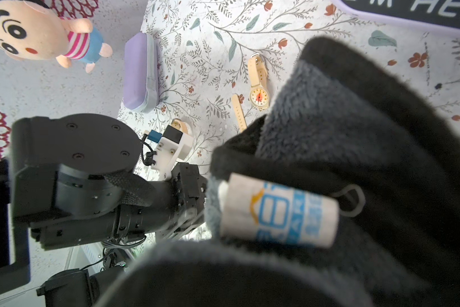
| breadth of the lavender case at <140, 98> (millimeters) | 71 |
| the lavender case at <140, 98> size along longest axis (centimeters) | 18 |
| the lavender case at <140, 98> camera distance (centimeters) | 41 |
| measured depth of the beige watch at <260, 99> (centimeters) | 29 |
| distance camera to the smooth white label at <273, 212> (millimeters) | 59 |
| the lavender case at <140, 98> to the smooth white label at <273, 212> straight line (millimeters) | 443 |
